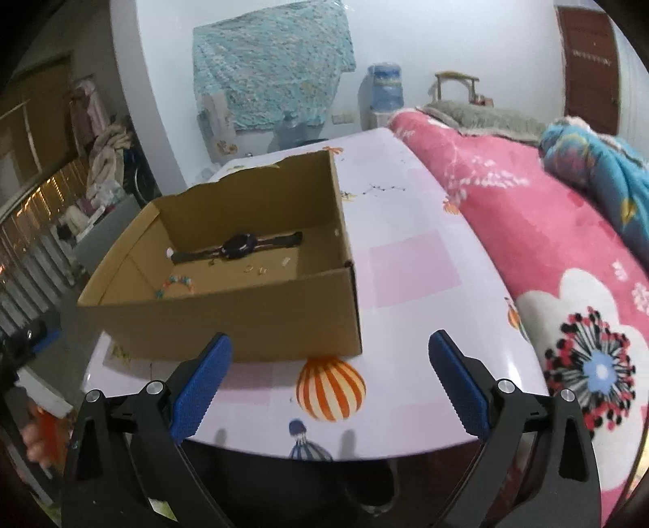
depth of the dark watch at pixel 239,246
A) 62.6 cm
B) 17.8 cm
C) 9.5 cm
D) 33.4 cm
D) 33.4 cm
Range to the open cardboard box at pixel 252,325?
A) 130.5 cm
B) 33.7 cm
C) 66.3 cm
D) 17.1 cm
D) 17.1 cm
Which object lies further away from the lens, pixel 499,384 or the pink table at pixel 422,252?
A) the pink table at pixel 422,252
B) pixel 499,384
A) the pink table at pixel 422,252
I'm trying to tell which is farther from the camera, pixel 149,191 or pixel 496,271.
A) pixel 149,191
B) pixel 496,271
A) pixel 149,191
what is distance of pixel 357,72 to the camera
A) 148.3 cm
B) 213.9 cm
C) 308.4 cm
A) 148.3 cm
Camera-to-pixel 379,351 range?
A) 12.3 cm
B) 21.1 cm
B) 21.1 cm
Find the distance between pixel 494,191 and the camera.
A) 84.4 cm
B) 50.5 cm
C) 30.2 cm
D) 18.1 cm
C) 30.2 cm
Looking at this photo, what's the depth of pixel 347,143?
A) 64.1 cm
B) 123.8 cm
A) 64.1 cm
